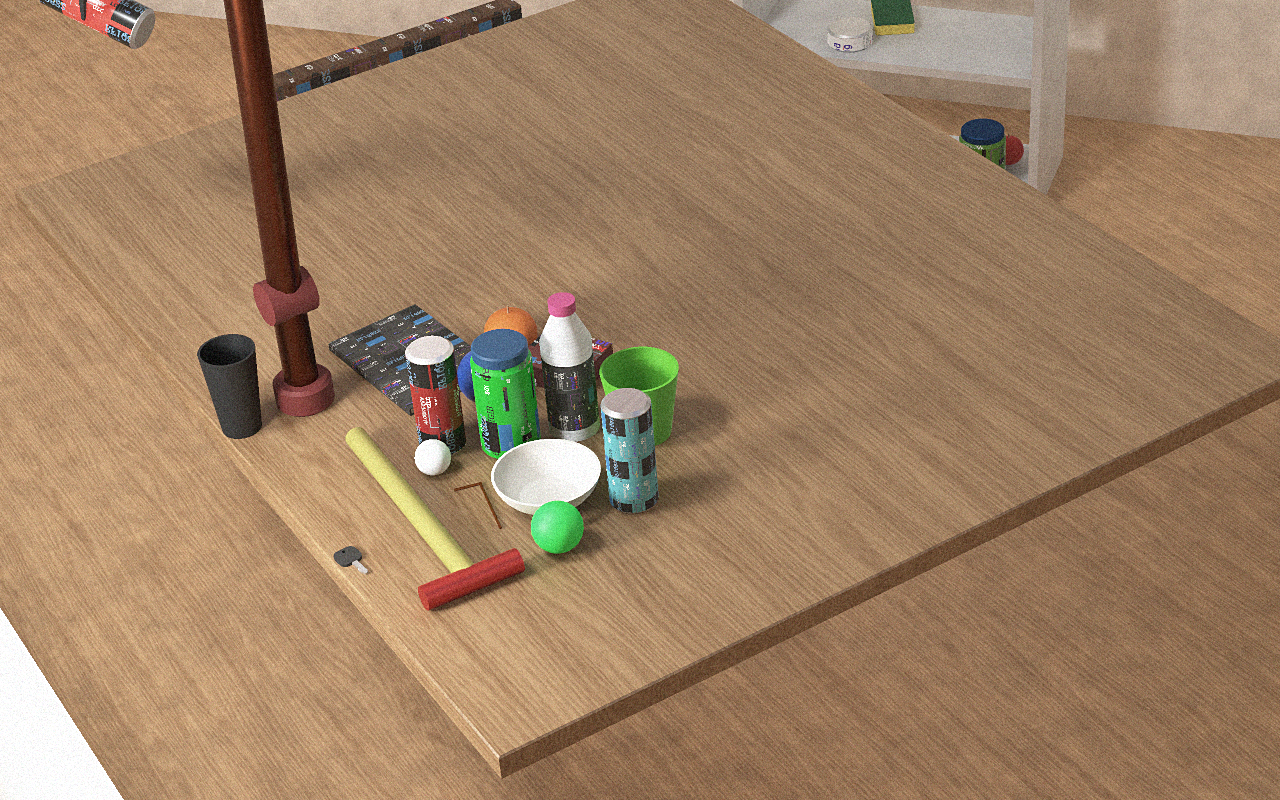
### how far is the ball near column 432, row 457 from the bottle near column 568, row 372 in real life
Use centimetres. Digits only.
18

### In this picture, how far from the camera is the ball near column 432, row 457 in centimetres? Digits only.
255

### How far into the scene is the bottle near column 568, row 372, counting from the camera in centimetres? Digits only.
256

### Depth check: which is nearer the camera, the hammer near column 433, row 532 or pixel column 54, row 60?
hammer near column 433, row 532

### How much distance separates the camera from the can near column 436, row 391 in centimetres? Digits only.
255

### What depth would a depth sensor at the camera report for pixel column 536, row 239 in centimetres? Digits only.
297

### Which one is closer to the lens, pixel column 163, row 259 or pixel column 543, row 366, in this image?
pixel column 543, row 366

### What's the camera's distance to pixel column 278, row 397 in centimetres? Digits only.
268

